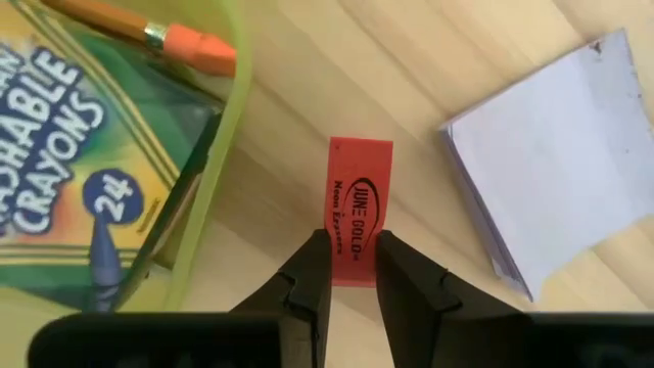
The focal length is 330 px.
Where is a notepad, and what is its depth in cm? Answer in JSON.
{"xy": [567, 153], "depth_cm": 15.4}
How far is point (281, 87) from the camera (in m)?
0.12
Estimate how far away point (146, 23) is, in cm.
10.8
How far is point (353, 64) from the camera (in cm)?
12.9
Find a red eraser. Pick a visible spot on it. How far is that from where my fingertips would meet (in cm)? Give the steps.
Where the fingertips would meet: pixel (357, 242), depth ≈ 10.9 cm
Red eraser: pixel (359, 209), depth ≈ 10.0 cm
Ahead = object depth - fingertip depth = 10.0 - 10.9 = -0.9 cm
Right of the fingertips ≈ 0.0 cm
Down from the fingertips ≈ -1.2 cm
Straight-line distance = sqrt(ahead^2 + right^2 + down^2) = sqrt((-0.9)^2 + 0.0^2 + (-1.2)^2) = 1.5 cm
